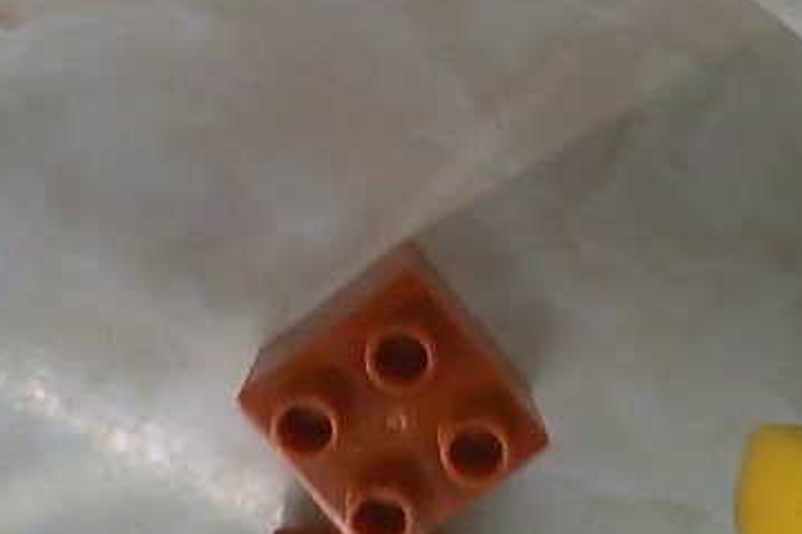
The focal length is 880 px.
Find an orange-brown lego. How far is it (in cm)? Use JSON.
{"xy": [398, 409], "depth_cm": 12.0}
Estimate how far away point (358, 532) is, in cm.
11.9
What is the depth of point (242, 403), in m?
0.123
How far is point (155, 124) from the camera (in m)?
0.138
